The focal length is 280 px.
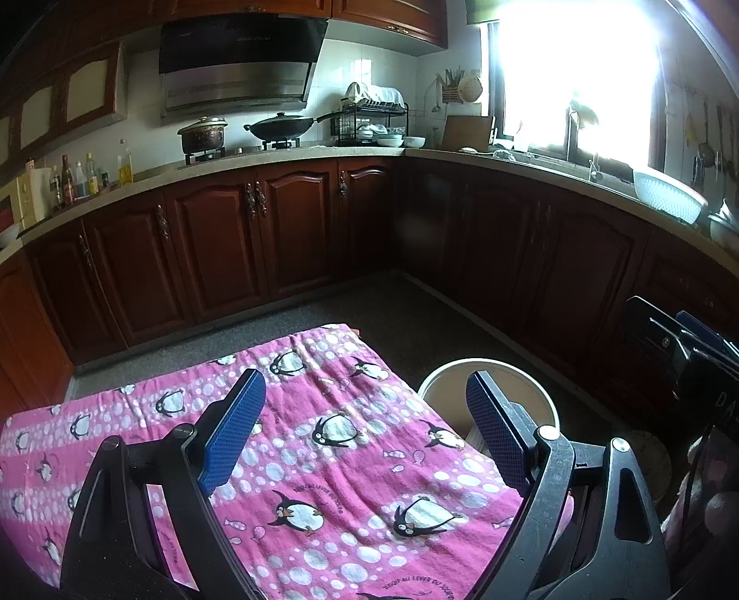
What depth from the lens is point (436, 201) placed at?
132.1 centimetres

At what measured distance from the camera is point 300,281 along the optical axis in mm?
1435

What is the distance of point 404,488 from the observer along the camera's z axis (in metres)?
0.243

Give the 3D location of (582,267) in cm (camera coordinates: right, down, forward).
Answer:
(76.5, -12.5, 78.5)

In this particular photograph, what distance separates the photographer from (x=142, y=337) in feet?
3.428

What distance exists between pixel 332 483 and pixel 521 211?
1.084 meters

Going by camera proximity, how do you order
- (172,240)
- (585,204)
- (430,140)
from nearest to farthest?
1. (585,204)
2. (172,240)
3. (430,140)

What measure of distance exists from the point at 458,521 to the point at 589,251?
3.140 feet

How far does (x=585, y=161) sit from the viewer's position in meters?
1.026

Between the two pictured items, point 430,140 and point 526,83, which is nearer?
point 526,83

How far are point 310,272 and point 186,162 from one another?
874 millimetres

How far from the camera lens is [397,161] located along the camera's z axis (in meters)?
1.400

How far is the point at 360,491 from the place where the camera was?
0.798ft

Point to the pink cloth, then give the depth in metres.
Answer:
[323,443], 0.293 metres

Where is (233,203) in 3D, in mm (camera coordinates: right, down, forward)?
(-556, -419, 1063)

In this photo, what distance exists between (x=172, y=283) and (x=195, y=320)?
0.738 ft

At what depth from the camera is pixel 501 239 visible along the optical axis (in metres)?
1.074

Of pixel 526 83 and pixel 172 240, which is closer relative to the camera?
pixel 172 240
